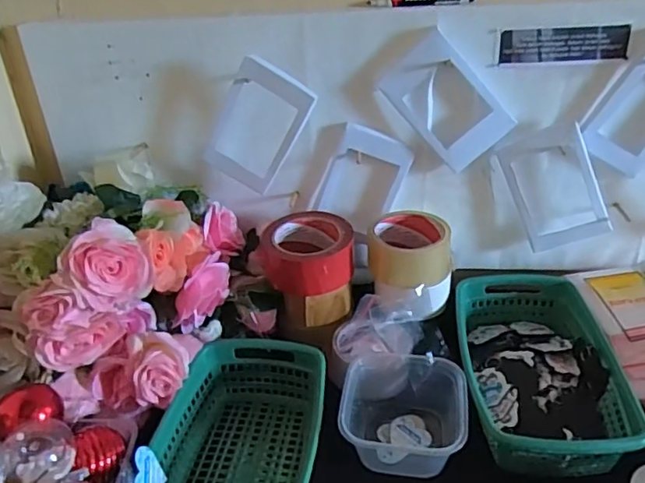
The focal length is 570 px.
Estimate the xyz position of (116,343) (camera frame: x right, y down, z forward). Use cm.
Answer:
(-21.4, 10.7, 58.8)

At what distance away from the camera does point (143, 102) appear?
659 millimetres

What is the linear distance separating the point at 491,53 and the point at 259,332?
1.353 ft

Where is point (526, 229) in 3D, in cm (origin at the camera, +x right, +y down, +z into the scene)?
(24.7, -1.5, 68.6)

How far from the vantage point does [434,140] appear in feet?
2.13

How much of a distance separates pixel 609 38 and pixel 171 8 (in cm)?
48.8

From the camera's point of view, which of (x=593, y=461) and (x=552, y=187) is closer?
(x=593, y=461)

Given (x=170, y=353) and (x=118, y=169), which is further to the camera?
(x=118, y=169)

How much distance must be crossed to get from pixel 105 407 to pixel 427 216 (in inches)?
16.16

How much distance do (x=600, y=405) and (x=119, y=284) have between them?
19.52 inches

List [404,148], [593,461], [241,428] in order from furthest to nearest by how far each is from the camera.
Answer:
1. [404,148]
2. [241,428]
3. [593,461]

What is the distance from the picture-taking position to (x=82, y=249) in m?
0.51

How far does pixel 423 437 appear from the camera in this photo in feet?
1.88

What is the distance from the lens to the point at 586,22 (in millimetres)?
587

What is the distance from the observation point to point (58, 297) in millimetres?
505

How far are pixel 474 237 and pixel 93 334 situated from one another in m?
0.46

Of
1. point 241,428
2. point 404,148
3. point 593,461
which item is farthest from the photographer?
point 404,148

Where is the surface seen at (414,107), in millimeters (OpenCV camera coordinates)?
(104, -152, 640)

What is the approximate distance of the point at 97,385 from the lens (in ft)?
1.89

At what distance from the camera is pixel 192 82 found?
66.1cm

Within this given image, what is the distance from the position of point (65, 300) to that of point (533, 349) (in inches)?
19.42

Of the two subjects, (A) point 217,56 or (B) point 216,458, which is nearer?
(B) point 216,458

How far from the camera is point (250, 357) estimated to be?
0.63 metres
